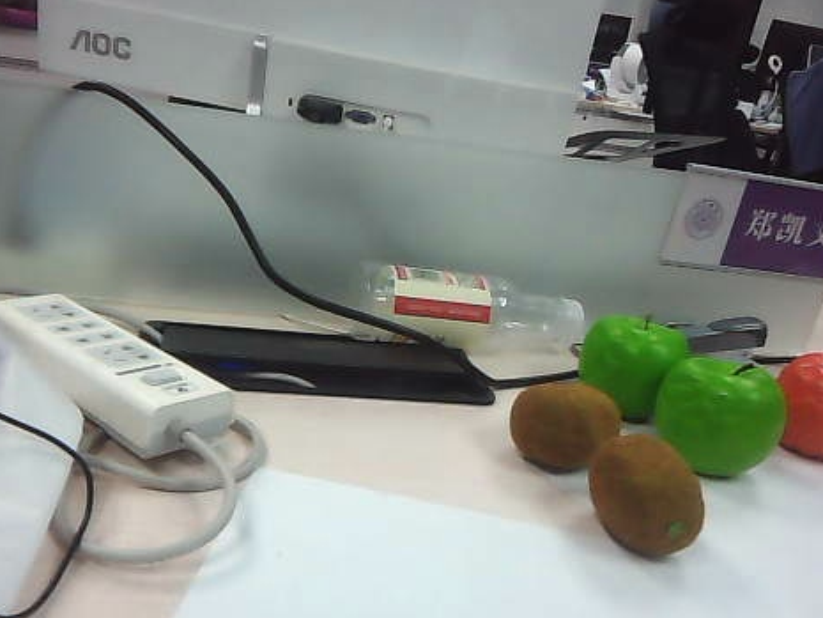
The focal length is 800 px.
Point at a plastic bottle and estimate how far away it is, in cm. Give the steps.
Pixel: (471, 310)
Opposite edges: (467, 347), (477, 275)
Span in the image = sqrt((477 - 467)^2 + (347 - 275)^2) = 73 px
True span ≈ 6.0 cm
Depth = focal length * true span / span in the image = 800 * 6.0 / 73 = 65.8 cm
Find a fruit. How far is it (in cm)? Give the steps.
Pixel: (558, 420)
Opposite edges: (510, 425), (620, 425)
Span in the image = 620 - 510 = 110 px
True span ≈ 6.9 cm
Depth = focal length * true span / span in the image = 800 * 6.9 / 110 = 50.2 cm
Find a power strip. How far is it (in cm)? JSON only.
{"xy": [137, 390], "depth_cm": 44.3}
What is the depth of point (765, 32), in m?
5.21
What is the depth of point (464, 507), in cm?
46.6
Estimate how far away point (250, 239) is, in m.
0.56
